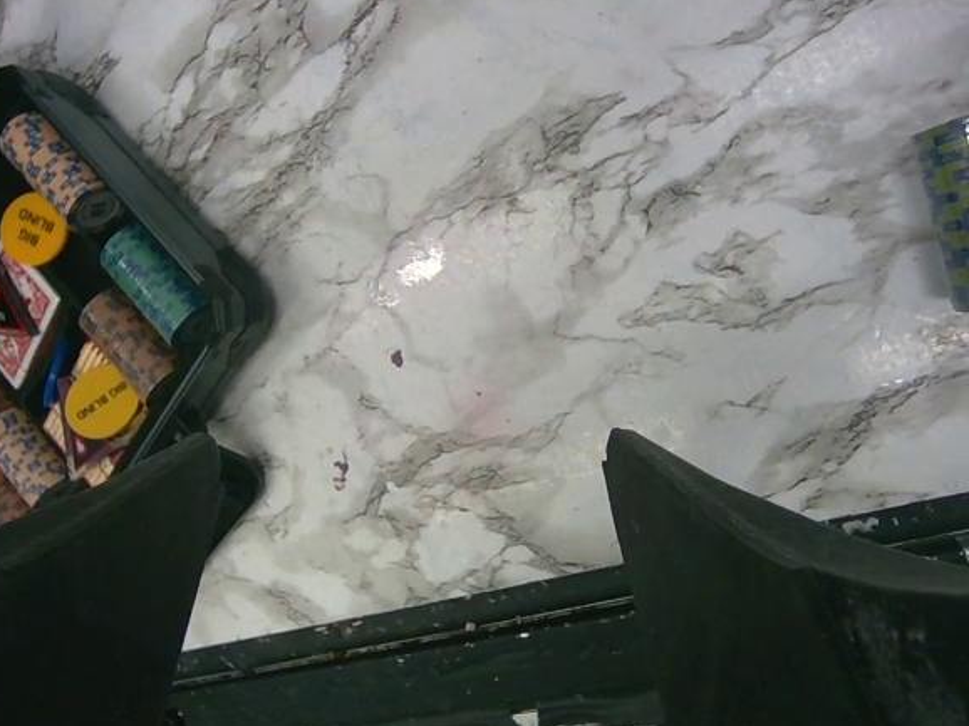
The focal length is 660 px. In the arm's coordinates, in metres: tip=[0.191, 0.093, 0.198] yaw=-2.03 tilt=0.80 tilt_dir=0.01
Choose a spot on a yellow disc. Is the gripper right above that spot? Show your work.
Yellow disc: pixel (32, 225)
Where the gripper would land: (595, 340)
Error right in the picture: about -0.362 m
Error up in the picture: about 0.066 m
Picture right, in the arm's axes = (cos(yaw), sin(yaw)) = (cos(-2.03), sin(-2.03)) = (-0.443, -0.896)
Picture up, in the arm's axes = (-sin(yaw), cos(yaw)) = (0.896, -0.443)
Move = error right * picture right + error up * picture up = -0.362 * (-0.443, -0.896) + 0.066 * (0.896, -0.443) = (0.220, 0.295) m
New position = tip + move = (0.191, 0.093) + (0.220, 0.295) = (0.411, 0.388) m
Distance to move = sqrt(0.220^2 + 0.295^2) = 0.368 m
Lined up (within 0.02 m)? 0.368 >= 0.02, so no
